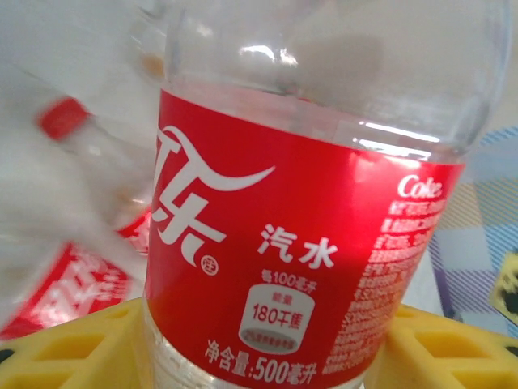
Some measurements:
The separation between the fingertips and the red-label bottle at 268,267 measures 4.6cm.
